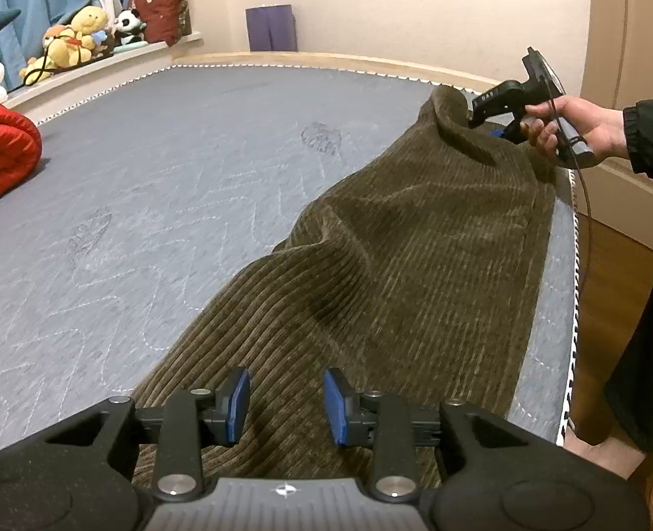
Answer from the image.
What's farther from the viewpoint: point (x=301, y=4) or point (x=388, y=88)?
point (x=301, y=4)
What's farther from the viewpoint: point (x=249, y=144) or point (x=526, y=125)?
point (x=249, y=144)
What's farther from the viewpoint: point (x=283, y=187) or point (x=324, y=2)?
point (x=324, y=2)
distance camera point (x=463, y=329)
281 mm
Based on this photo, what's the distance between point (x=249, y=144) and point (x=388, y=88)?
491 mm
